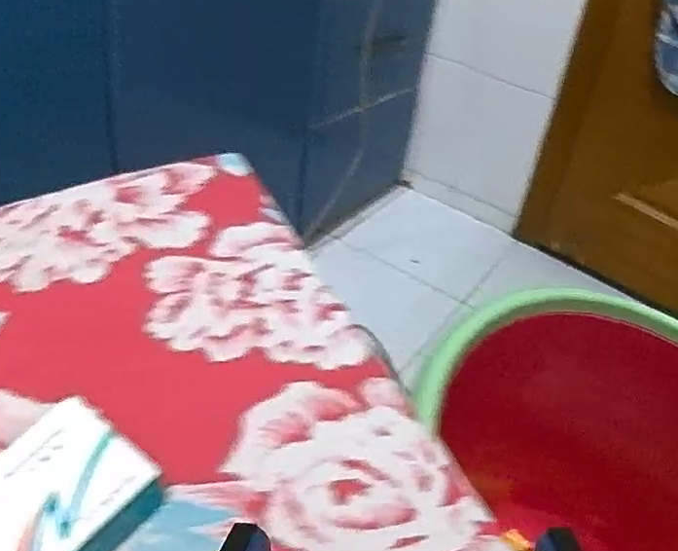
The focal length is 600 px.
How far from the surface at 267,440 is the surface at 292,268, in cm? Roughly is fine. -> 10
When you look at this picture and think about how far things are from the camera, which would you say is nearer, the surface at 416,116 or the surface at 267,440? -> surface at 267,440
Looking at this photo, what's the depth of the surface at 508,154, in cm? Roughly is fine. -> 125
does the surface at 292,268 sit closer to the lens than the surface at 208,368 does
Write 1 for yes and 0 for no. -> 0
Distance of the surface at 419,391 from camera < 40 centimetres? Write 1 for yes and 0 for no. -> 1
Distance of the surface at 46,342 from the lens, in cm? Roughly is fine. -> 25
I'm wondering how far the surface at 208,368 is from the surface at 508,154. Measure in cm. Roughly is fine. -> 113
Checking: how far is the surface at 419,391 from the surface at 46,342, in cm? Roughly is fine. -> 17
